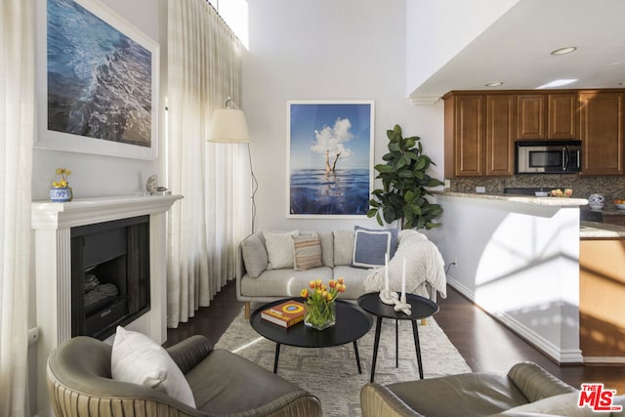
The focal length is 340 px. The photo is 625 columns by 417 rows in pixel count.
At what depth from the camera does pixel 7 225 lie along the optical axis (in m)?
1.53

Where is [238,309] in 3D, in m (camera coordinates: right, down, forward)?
(-0.78, 1.06, 3.63)

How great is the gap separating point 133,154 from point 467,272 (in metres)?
3.67

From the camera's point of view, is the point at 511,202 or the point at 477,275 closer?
the point at 511,202

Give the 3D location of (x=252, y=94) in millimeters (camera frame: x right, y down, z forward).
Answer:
(-860, -1636, 4926)

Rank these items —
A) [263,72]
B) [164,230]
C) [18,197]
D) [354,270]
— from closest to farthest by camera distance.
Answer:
[18,197] → [164,230] → [354,270] → [263,72]

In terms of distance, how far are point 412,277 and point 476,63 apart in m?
2.22

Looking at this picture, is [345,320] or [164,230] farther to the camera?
[164,230]

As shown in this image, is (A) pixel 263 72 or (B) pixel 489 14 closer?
(B) pixel 489 14

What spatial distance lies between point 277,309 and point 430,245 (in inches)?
58.9

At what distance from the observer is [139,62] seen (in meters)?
2.67

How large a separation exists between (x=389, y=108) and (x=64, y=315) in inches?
172

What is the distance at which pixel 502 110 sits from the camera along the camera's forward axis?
15.0ft

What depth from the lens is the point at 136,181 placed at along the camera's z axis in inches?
108

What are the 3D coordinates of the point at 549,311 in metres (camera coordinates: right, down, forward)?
(1.80, 0.78, 2.61)

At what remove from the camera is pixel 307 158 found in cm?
492

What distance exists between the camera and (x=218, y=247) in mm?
4070

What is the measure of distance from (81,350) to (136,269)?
160 centimetres

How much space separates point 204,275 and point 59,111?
6.99ft

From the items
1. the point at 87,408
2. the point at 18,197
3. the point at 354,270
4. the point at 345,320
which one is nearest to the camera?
the point at 87,408

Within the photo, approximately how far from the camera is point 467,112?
180 inches

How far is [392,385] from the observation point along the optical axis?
57.4 inches

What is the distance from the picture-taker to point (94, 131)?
2219mm
